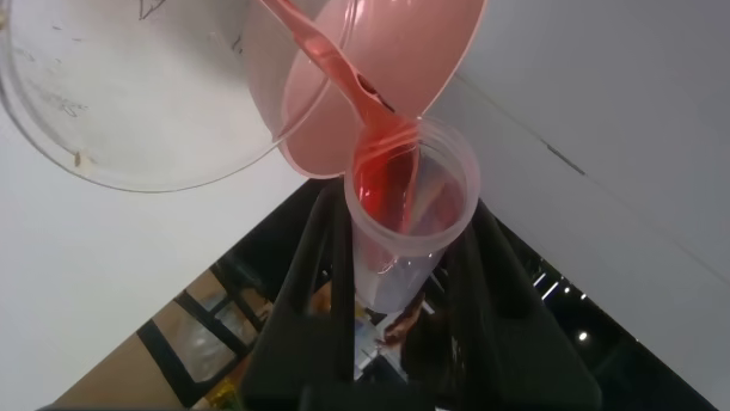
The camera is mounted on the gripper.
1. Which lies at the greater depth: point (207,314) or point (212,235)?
Point (207,314).
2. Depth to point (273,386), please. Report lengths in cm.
~6.6cm.
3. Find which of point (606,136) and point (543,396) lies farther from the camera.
Point (606,136).
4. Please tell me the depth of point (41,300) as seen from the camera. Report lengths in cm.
~24.5cm.
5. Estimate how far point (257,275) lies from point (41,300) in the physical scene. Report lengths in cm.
~61.1cm.
